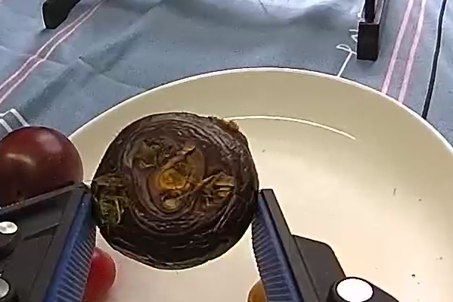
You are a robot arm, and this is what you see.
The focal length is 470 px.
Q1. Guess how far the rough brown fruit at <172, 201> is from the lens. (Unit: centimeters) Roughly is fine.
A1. I'd say 11 cm.

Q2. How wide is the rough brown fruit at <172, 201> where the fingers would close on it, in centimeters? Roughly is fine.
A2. Just about 4 cm.

